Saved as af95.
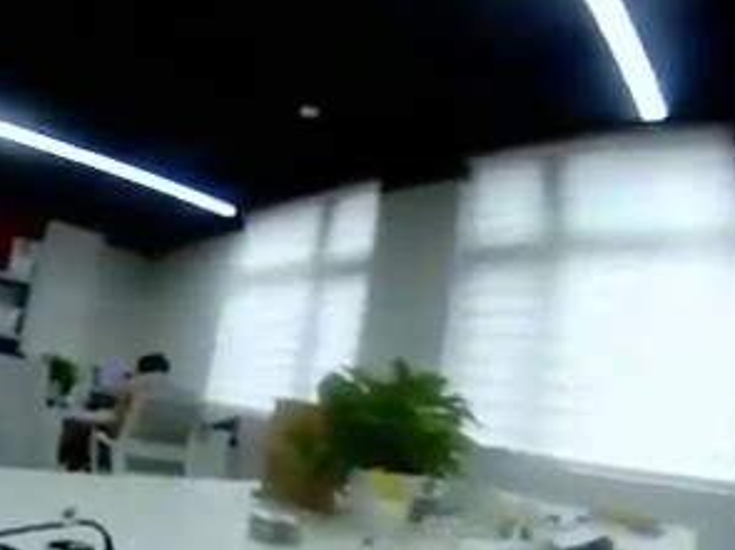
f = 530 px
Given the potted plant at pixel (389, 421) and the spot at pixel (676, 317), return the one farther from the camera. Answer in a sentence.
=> The spot at pixel (676, 317) is deeper.
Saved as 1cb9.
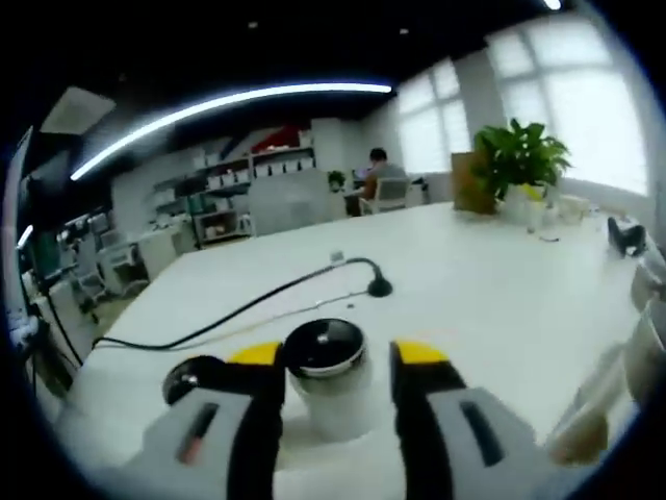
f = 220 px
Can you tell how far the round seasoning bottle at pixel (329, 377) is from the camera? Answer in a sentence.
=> The depth is 0.08 metres.
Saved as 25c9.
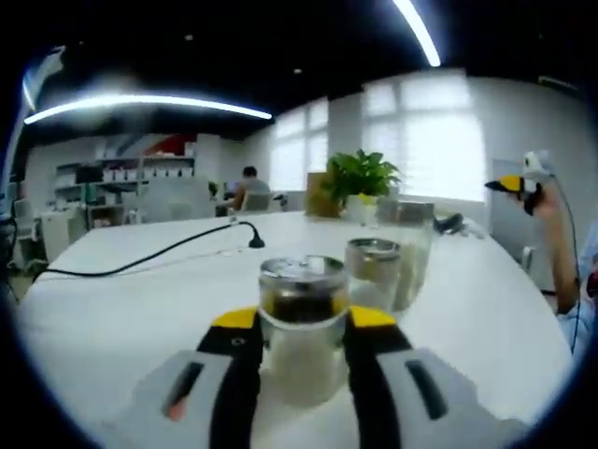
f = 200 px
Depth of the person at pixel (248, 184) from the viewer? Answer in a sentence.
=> That's 2.53 metres.
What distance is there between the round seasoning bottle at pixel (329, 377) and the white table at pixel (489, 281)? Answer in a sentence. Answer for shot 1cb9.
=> It's about 0.31 metres.
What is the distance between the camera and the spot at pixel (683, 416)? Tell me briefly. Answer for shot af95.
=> Approximately 2.05 metres.
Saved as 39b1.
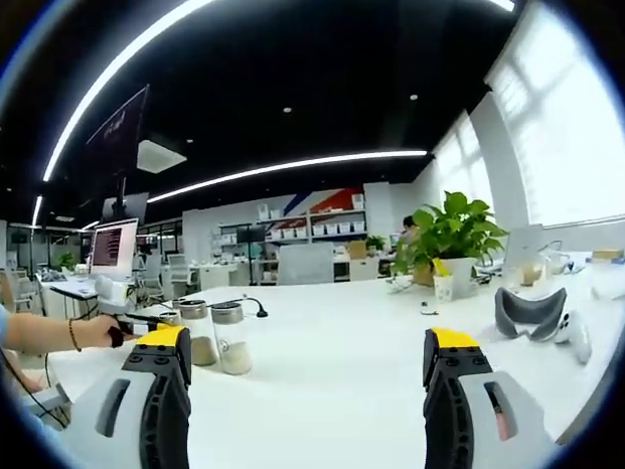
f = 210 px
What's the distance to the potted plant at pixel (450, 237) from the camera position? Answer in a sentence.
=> It's about 0.59 metres away.
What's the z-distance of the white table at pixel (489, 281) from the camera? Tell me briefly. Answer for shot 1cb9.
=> Somewhere near 0.28 metres.
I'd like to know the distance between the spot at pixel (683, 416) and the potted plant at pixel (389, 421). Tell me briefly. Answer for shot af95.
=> Just about 1.78 metres.
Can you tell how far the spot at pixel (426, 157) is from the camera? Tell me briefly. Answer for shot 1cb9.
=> 3.25 metres, roughly.
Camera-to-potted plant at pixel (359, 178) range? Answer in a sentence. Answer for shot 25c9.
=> It's roughly 0.90 metres from the lens.
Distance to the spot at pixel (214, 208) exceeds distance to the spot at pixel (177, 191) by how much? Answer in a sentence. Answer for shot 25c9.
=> Depth difference is 1.58 metres.
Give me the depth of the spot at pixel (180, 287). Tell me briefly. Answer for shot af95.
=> 5.23 metres from the camera.
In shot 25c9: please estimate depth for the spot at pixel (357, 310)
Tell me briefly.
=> 0.10 metres or so.
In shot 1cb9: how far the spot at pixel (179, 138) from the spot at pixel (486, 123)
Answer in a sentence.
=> The distance is about 5.88 metres.
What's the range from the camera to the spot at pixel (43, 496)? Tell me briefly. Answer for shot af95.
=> Depth: 0.74 metres.
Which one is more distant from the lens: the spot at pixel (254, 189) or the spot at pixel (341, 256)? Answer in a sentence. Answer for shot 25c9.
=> The spot at pixel (254, 189) is the farther one.
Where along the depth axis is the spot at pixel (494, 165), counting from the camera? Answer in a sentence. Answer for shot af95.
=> It's about 3.18 metres away.
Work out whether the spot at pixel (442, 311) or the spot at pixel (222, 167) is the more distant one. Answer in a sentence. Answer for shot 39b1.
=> The spot at pixel (222, 167) is the more distant one.
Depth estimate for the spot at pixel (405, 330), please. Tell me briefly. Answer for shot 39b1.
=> Maybe 0.42 metres.
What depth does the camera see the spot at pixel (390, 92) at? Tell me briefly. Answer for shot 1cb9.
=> About 3.52 metres from the camera.
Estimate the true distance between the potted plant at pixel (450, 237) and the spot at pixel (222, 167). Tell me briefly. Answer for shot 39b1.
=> Looks like 4.19 metres.
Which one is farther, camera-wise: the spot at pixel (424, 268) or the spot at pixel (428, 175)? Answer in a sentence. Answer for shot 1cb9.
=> The spot at pixel (428, 175) lies farther out.
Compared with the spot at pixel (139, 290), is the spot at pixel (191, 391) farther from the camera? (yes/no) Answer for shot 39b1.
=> No.
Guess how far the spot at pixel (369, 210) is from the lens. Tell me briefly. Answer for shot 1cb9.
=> 2.47 metres or so.
